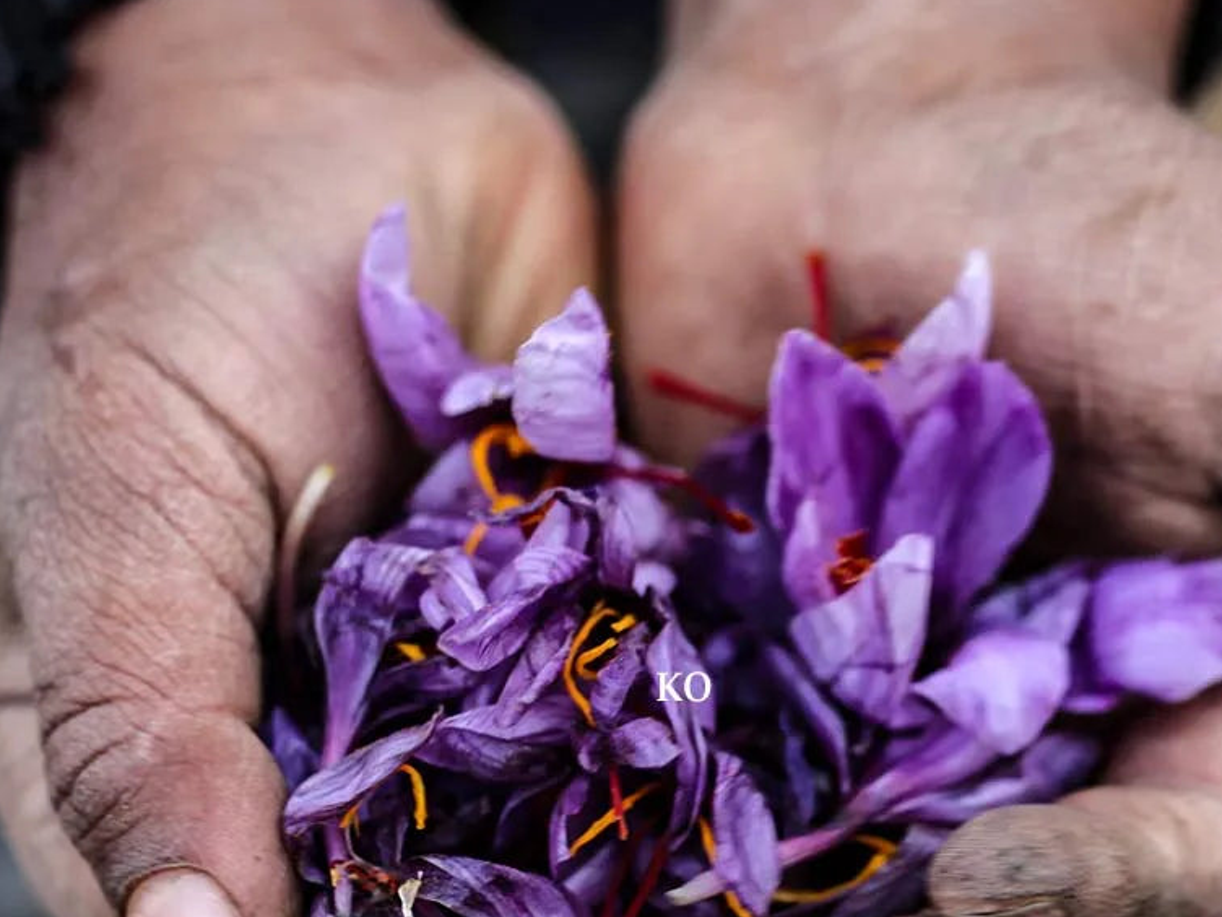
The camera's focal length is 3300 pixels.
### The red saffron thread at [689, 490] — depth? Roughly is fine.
Estimated at 368mm.

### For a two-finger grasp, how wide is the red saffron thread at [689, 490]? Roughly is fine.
Just about 2mm.

